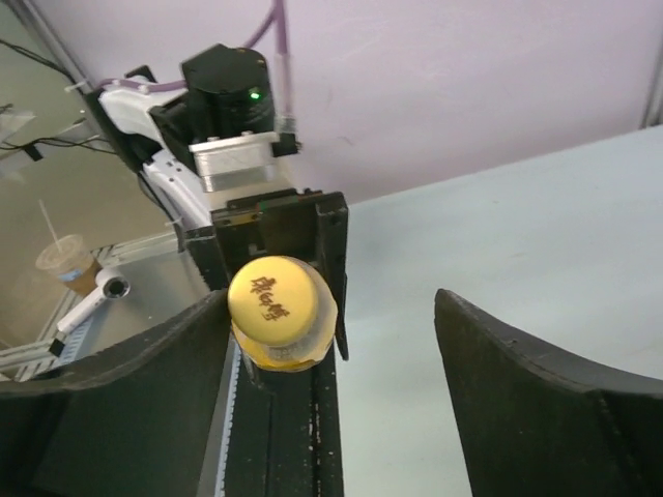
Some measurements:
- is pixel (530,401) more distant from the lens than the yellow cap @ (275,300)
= No.
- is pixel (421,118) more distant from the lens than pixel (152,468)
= Yes.
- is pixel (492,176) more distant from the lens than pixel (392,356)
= Yes.
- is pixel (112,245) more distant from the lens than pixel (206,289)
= Yes.
